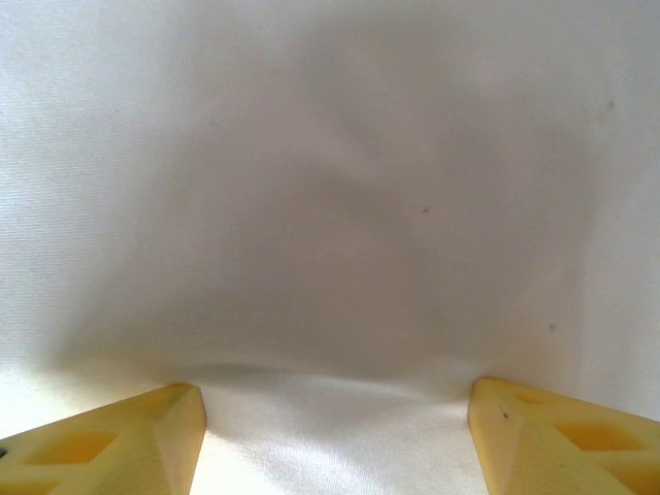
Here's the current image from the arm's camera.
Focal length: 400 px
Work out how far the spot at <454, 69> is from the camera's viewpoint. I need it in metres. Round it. Roughly 0.08 metres.
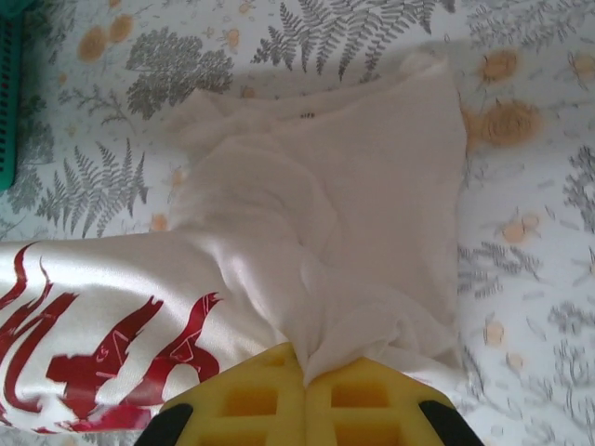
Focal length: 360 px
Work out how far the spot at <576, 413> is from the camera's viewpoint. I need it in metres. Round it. Roughly 0.20 metres.
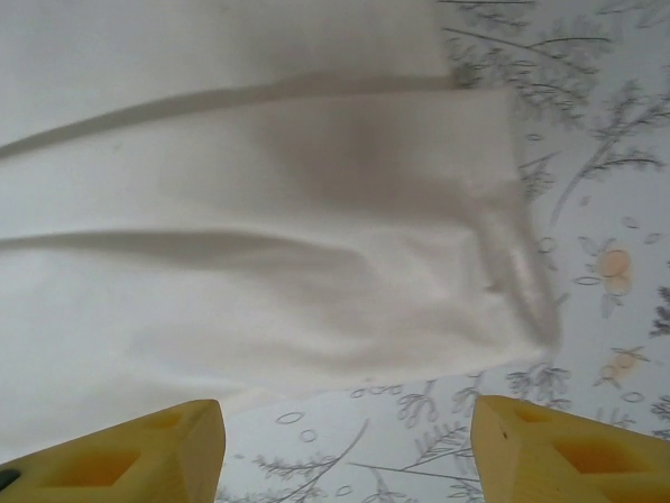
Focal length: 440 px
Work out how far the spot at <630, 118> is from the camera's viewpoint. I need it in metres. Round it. Roughly 0.17 metres.
